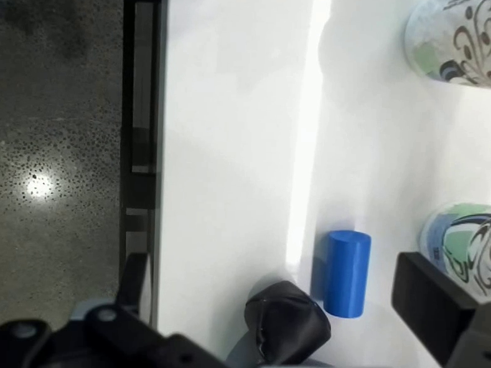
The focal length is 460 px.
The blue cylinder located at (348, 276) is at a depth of 0.35 m.
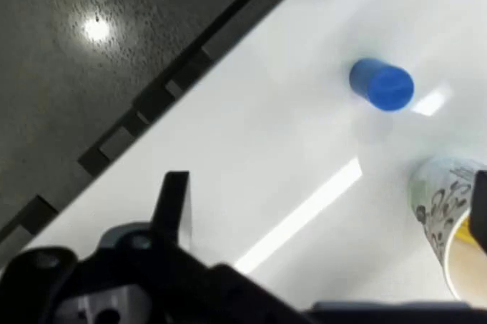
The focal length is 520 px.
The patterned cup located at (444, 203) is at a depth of 0.32 m.
